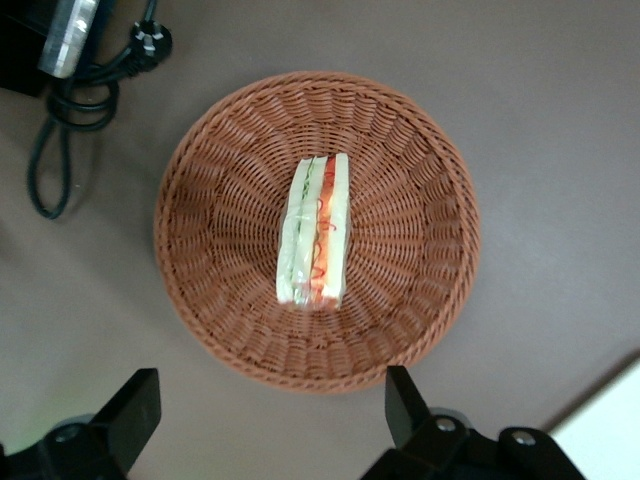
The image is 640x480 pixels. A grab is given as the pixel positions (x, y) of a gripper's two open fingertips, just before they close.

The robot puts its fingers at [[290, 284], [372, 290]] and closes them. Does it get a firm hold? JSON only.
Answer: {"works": false, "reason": "finger_hits_object"}

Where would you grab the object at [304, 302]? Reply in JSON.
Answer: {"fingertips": [[256, 254], [366, 262]]}

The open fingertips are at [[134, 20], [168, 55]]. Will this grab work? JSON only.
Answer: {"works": true}

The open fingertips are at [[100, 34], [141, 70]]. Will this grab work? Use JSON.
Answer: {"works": false, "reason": "slips"}

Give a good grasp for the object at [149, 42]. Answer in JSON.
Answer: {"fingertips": [[127, 22], [167, 61]]}

